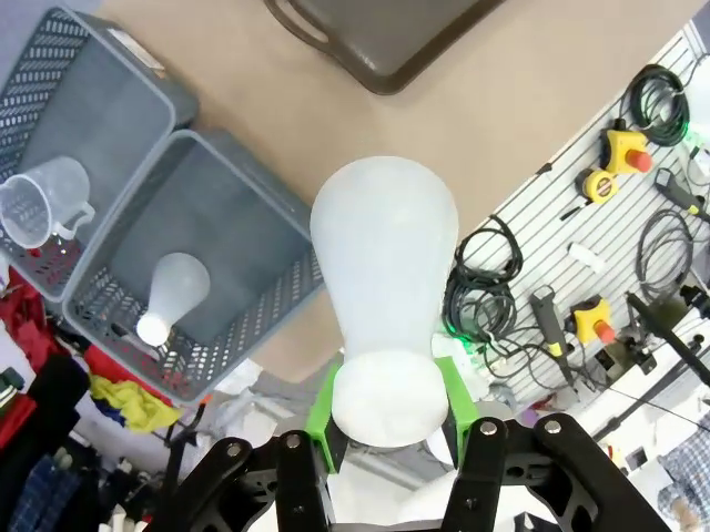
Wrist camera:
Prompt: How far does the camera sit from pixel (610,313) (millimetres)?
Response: 828 millimetres

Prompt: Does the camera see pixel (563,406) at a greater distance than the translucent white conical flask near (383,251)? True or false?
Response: true

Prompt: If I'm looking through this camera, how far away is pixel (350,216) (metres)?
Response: 0.183 metres

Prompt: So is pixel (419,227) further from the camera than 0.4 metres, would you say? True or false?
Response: false

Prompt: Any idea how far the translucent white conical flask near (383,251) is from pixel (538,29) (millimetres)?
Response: 464 millimetres

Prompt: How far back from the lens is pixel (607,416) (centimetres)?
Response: 85.0 centimetres

